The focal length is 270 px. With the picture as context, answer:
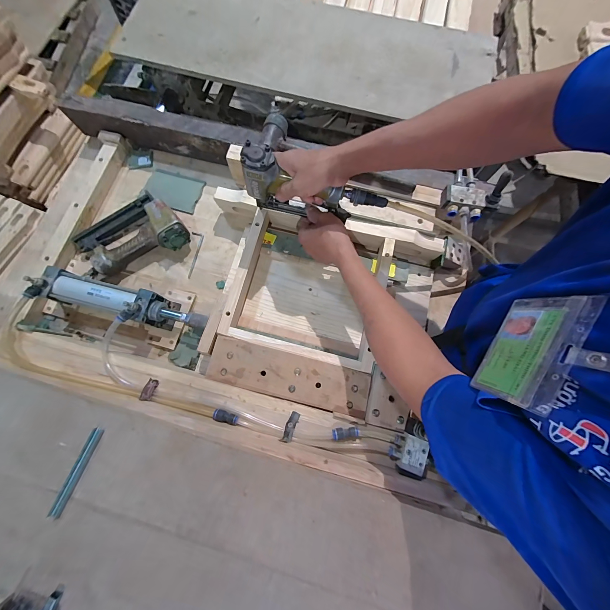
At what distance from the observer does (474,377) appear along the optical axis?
0.890 feet

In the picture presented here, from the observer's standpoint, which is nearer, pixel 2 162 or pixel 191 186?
pixel 191 186

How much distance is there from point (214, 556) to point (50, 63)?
2551mm

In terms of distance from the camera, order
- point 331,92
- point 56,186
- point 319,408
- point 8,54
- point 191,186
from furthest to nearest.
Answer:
point 56,186 > point 8,54 > point 191,186 > point 331,92 > point 319,408

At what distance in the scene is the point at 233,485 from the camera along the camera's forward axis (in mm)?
349

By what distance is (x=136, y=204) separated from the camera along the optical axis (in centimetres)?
58.9

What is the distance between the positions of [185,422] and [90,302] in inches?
12.02

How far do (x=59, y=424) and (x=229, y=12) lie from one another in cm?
88.9

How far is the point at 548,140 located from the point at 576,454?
1.084ft

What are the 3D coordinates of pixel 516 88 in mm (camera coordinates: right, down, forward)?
(233, -239, 293)

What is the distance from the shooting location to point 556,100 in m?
0.266

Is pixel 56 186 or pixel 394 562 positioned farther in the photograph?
pixel 56 186

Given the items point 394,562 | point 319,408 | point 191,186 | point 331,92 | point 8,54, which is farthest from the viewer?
point 8,54

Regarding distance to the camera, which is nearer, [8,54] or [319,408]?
[319,408]

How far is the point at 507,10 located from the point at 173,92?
1088 millimetres

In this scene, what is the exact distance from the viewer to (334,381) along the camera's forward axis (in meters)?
0.465

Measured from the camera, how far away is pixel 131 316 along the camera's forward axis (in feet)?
1.558

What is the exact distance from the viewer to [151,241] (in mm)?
562

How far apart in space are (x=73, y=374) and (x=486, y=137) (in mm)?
694

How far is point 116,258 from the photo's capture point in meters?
0.550

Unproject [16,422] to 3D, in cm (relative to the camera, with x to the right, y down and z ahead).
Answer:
(-39.4, 16.0, 36.2)

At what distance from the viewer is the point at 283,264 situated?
0.577 m

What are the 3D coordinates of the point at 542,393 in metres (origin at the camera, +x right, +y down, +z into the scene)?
(0.180, 0.067, 0.201)
